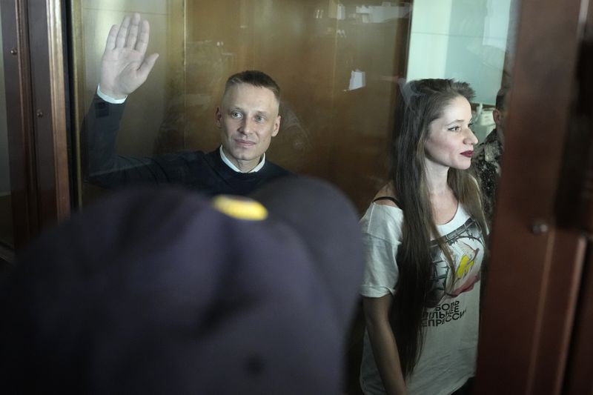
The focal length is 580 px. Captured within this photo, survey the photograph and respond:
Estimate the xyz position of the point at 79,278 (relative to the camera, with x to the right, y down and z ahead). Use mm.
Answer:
(-126, 47, 339)

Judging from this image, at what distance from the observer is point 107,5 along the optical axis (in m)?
1.15

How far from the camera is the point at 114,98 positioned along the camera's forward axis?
3.82ft

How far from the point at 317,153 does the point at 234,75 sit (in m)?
0.22

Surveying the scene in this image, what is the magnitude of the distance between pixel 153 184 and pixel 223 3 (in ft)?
1.16

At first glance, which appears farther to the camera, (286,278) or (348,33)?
(348,33)

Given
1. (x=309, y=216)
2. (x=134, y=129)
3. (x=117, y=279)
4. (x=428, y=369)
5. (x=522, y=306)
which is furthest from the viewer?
(x=134, y=129)

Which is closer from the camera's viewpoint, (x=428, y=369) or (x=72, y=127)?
(x=428, y=369)

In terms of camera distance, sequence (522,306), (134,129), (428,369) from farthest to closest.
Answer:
(134,129), (428,369), (522,306)

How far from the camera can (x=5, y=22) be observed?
1.23 m

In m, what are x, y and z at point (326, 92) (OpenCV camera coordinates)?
(0.05, -0.17, 0.95)

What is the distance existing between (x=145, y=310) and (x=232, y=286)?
5cm

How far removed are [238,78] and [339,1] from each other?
9.0 inches

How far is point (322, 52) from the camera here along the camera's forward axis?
94 cm

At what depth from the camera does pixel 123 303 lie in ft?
1.11

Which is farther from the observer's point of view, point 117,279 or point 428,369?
point 428,369

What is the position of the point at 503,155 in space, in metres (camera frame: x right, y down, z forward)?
(0.22, -0.04, 0.61)

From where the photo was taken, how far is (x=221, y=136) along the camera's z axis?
3.38ft

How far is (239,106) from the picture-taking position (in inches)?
39.7

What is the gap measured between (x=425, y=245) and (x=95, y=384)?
51 cm

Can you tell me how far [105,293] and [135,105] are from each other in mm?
878

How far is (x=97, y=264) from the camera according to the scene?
34 centimetres

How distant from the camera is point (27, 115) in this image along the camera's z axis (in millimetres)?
1236
